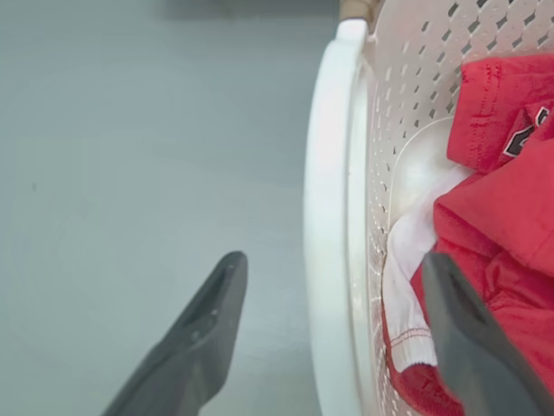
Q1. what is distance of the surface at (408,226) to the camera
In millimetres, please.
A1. 220

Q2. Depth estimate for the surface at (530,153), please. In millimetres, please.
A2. 175

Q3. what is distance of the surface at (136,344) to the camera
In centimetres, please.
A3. 27.3

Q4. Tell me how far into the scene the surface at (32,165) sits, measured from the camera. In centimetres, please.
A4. 30.8

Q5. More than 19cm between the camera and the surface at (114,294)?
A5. Yes.

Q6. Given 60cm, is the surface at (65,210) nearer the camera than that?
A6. Yes.

